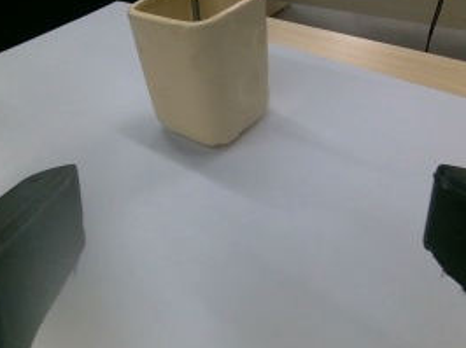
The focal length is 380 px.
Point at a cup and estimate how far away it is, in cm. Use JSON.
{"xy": [204, 56], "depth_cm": 25.4}
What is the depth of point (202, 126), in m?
0.30
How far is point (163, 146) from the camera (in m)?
0.33
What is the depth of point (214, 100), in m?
0.28
